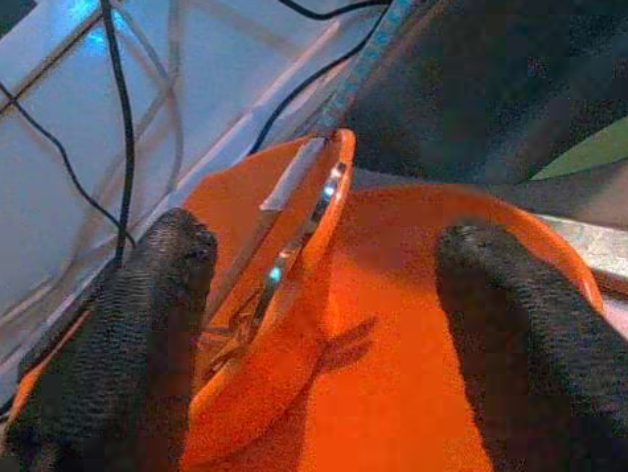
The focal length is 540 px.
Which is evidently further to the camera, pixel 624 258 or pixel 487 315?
pixel 624 258

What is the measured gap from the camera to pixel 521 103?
0.52 metres

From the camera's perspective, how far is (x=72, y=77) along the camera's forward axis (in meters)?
0.45

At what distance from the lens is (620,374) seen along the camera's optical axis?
2.56 inches

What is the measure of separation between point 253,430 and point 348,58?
16.64 inches

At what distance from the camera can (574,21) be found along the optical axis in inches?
20.62

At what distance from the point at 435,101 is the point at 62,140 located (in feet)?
1.12

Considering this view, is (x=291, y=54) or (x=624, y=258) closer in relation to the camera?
(x=624, y=258)

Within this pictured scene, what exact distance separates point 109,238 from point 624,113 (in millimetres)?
467

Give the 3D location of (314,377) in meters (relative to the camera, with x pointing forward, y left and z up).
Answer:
(0.212, 0.000, -0.055)

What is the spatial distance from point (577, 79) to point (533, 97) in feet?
0.15

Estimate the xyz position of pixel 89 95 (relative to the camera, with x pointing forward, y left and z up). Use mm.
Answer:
(462, 202, 126)

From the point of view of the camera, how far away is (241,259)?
0.24 meters

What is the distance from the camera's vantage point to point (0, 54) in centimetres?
42.2

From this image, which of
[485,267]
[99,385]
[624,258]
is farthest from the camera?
[624,258]

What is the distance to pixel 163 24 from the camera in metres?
0.48

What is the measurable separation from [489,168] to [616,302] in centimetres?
37.3

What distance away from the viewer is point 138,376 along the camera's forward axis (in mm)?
64

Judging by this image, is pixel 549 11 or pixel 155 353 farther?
pixel 549 11

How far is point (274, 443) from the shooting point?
20.0cm

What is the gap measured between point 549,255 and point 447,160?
0.35m

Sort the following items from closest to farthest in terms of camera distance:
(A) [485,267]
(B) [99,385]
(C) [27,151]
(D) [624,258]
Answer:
(B) [99,385] → (A) [485,267] → (D) [624,258] → (C) [27,151]

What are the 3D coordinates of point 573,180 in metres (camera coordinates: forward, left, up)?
(0.199, -0.094, 0.020)
